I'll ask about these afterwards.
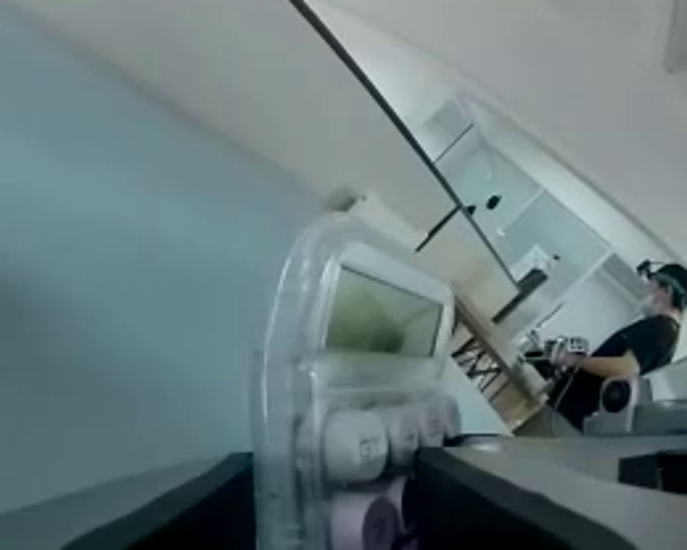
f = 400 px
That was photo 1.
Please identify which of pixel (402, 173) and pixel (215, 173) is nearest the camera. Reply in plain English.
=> pixel (215, 173)
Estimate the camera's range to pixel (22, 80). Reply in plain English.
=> Approximately 26.9 cm.
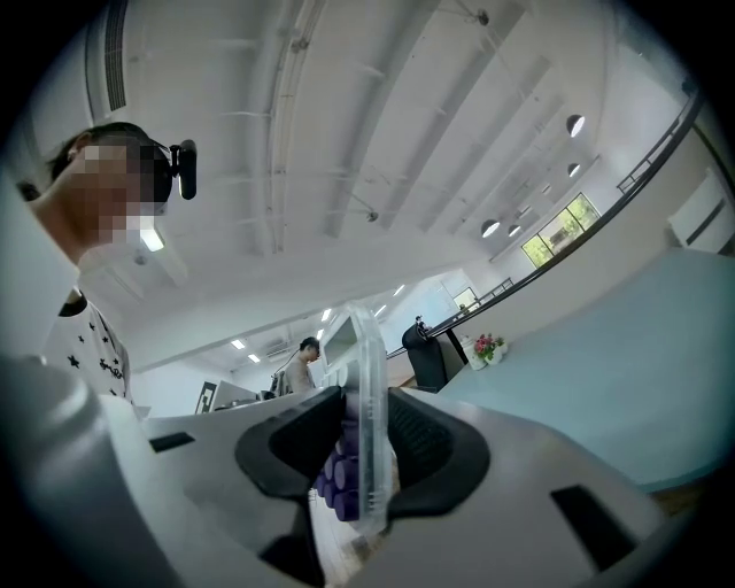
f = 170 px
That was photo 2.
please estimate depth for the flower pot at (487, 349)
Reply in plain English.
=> I'd say 68.2 cm.
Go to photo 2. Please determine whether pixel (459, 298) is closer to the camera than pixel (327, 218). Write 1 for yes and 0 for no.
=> 0
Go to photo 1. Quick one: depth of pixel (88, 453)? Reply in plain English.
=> It's about 13.7 cm away.
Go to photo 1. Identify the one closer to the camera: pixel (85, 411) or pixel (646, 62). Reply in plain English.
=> That would be pixel (85, 411).
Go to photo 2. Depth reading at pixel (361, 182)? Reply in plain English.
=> 258.0 cm from the camera.
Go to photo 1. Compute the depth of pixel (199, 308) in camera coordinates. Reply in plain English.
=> The camera is 27.5 cm from pixel (199, 308).
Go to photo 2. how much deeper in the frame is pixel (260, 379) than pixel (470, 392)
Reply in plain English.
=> Pixel (260, 379) is farther by 471.4 cm.
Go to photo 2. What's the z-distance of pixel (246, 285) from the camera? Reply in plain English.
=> Roughly 236.5 cm from the viewpoint.
